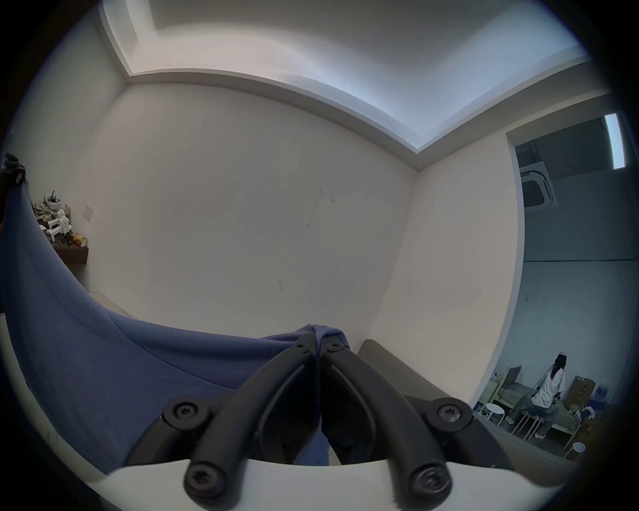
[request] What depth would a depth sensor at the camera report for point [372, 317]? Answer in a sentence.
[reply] Looking through the camera, point [372, 317] is about 1.207 meters away.
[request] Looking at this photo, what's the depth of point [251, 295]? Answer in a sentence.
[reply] Looking through the camera, point [251, 295] is about 1.045 meters away.
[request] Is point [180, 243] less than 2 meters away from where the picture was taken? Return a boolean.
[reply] true
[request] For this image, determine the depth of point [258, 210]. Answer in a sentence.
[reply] From the look of it, point [258, 210] is 1.065 meters from the camera.
